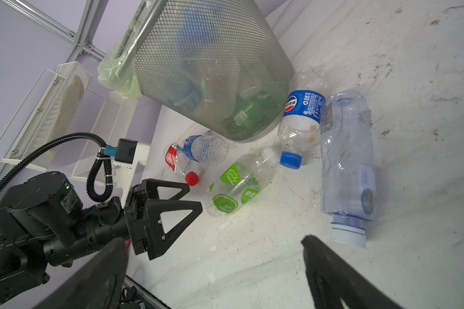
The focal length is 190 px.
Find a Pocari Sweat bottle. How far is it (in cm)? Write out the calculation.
Position in the image: (346, 149)
Endpoints: (348, 90), (349, 244)
Span in the image = √((349 - 348)² + (244 - 90)²) = 154 px
Physical span ≈ 17.9 cm
Depth = focal length · physical span / span in the image = 190 · 17.9 / 154 = 22.1 cm
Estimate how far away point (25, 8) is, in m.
0.649
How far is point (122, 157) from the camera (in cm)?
26.7
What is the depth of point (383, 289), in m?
0.198
